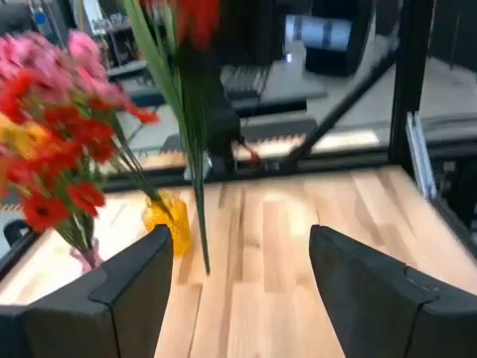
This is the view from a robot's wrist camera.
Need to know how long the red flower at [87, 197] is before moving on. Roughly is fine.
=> 30 mm
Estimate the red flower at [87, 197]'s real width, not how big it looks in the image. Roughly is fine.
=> 21 mm
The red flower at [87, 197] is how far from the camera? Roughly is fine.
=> 283 mm
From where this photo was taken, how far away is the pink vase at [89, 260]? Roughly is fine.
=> 408 mm
